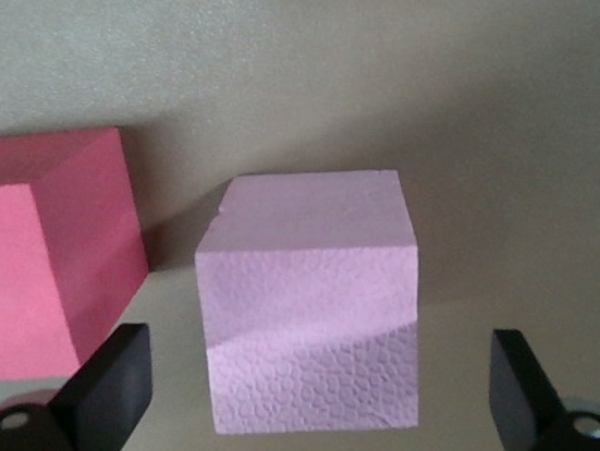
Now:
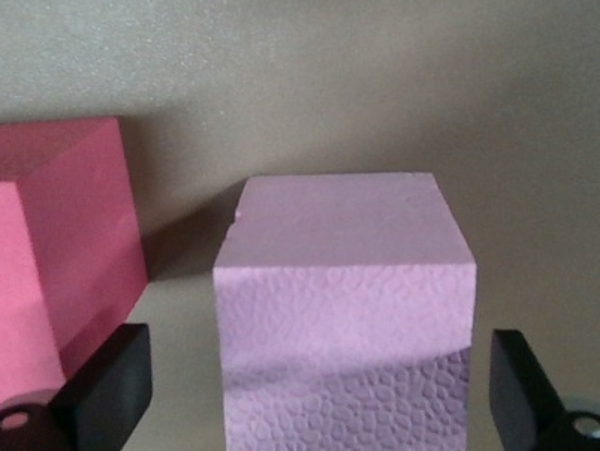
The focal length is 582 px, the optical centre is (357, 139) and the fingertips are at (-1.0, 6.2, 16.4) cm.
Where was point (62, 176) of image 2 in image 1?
[70, 178]
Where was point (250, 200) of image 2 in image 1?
[233, 196]
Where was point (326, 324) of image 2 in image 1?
[292, 300]
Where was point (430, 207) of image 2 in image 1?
[388, 200]
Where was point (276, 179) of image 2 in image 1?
[257, 178]
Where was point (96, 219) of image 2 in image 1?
[101, 216]
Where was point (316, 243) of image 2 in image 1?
[284, 231]
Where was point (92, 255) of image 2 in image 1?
[97, 247]
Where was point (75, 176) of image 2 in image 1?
[82, 178]
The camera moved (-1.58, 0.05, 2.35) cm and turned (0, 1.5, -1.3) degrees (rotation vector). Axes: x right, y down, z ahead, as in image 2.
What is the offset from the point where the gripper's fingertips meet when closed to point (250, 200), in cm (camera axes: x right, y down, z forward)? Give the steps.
Same point in image 1: (233, 196)
Lens distortion: small
Without the rotation = (233, 196) rotated by (0, -1.5, 1.3) degrees = (216, 193)
Parallax in x = 216 − 250 = -34 px
Pixels from centre = 216 − 357 = -141 px
Depth = (focal length × move right − pixels from centre × move ahead) ÷ parallax = (582 × (-1.58) − (-141) × 2.35) ÷ (-34) = (-919.56 − (-331.35)) ÷ (-34) = -588.21 ÷ (-34) = 17.3 cm
Right of the camera = (x − centre x) × depth ÷ focal length = (250 − 357) × 17.3 ÷ 582 = -3.2 cm
Down from the camera = (y − centre y) × depth ÷ focal length = (200 − 139) × 17.3 ÷ 582 = 1.8 cm
Offset = (right, down, depth) − fingertips = (-3.2, 1.8, 17.3) − (-1.0, 6.2, 16.4) = (-2.2, -4.4, 0.9) cm
Between the fingers? no
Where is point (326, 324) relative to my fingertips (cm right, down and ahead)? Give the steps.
Same point in image 1: (292, 300)
Lens distortion: small
Without the rotation = (292, 300) rotated by (0, -1.5, 1.3) degrees = (273, 299)
Parallax in x = 273 − 326 = -53 px
Pixels from centre = 273 − 357 = -84 px
Depth = (focal length × move right − pixels from centre × move ahead) ÷ parallax = (582 × (-1.58) − (-84) × 2.35) ÷ (-53) = (-919.56 − (-197.4)) ÷ (-53) = -722.16 ÷ (-53) = 13.6 cm
Right of the camera = (x − centre x) × depth ÷ focal length = (326 − 357) × 13.6 ÷ 582 = -0.7 cm
Down from the camera = (y − centre y) × depth ÷ focal length = (324 − 139) × 13.6 ÷ 582 = 4.3 cm
Offset = (right, down, depth) − fingertips = (-0.7, 4.3, 13.6) − (-1.0, 6.2, 16.4) = (0.3, -1.9, -2.8) cm
Between the fingers? no
